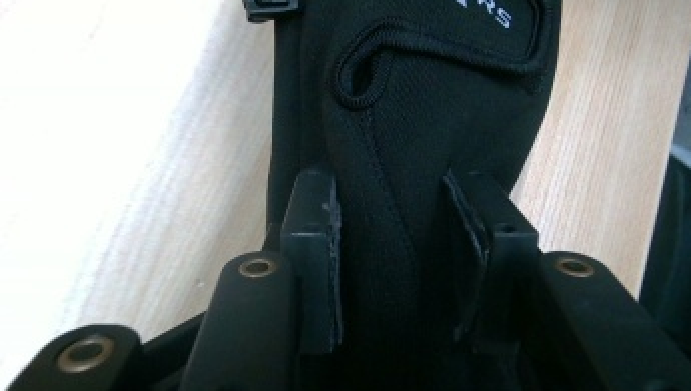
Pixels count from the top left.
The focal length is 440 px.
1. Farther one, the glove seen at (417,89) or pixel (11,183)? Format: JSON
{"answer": "pixel (11,183)"}
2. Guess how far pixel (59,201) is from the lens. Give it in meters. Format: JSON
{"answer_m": 0.144}
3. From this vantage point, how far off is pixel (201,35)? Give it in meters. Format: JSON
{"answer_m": 0.163}
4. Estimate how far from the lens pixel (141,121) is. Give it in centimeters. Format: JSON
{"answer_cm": 15.3}
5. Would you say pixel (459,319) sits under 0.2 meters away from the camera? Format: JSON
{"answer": true}
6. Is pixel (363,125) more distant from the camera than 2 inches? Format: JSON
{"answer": true}
